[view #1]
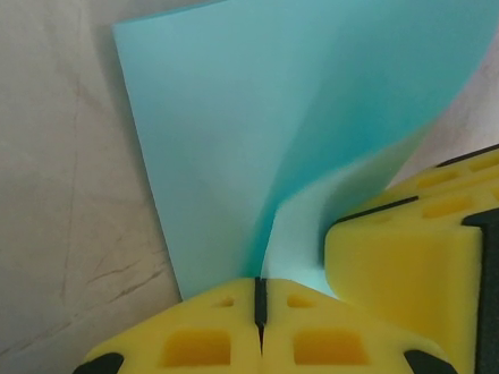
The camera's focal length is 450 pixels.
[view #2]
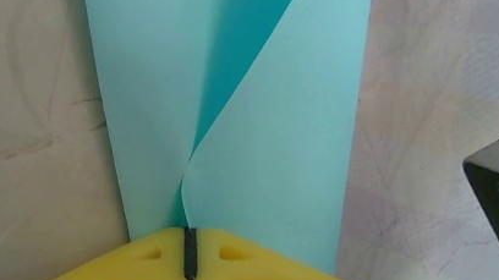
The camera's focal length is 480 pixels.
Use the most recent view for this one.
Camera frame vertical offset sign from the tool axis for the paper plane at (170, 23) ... up
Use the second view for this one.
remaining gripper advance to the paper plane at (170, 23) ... 1 cm
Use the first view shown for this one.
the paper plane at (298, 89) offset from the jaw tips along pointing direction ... 2 cm
